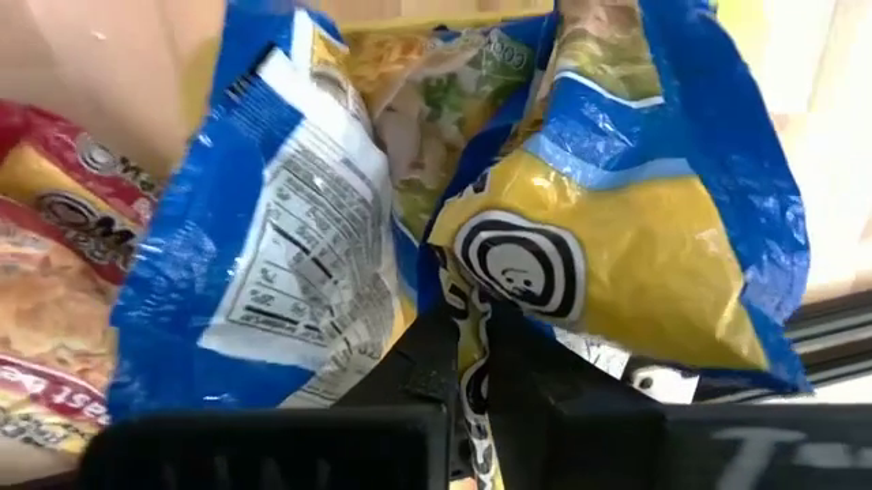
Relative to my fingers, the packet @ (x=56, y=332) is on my left.
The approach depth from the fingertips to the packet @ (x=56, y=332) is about 3 centimeters.
